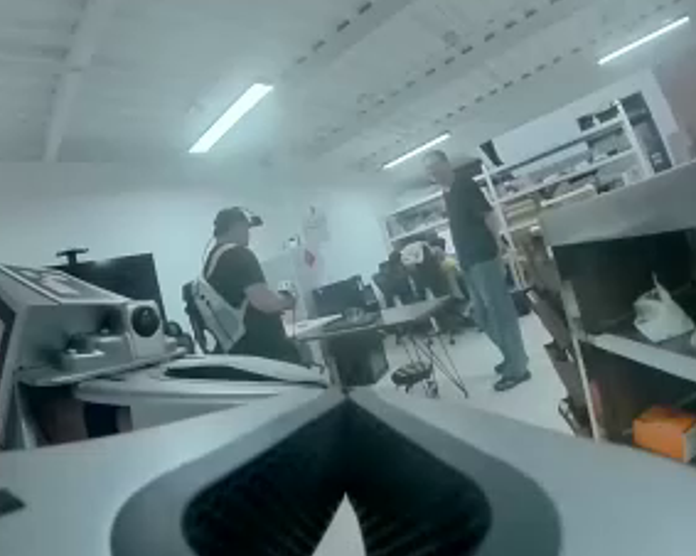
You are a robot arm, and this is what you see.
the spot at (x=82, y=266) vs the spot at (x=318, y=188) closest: The spot at (x=82, y=266).
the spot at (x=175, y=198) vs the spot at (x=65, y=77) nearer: The spot at (x=65, y=77).
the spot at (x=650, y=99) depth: 3.43 meters.
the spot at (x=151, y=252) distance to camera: 3.25 meters.
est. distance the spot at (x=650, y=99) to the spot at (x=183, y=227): 5.67 meters.
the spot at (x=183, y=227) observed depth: 3.58 meters.
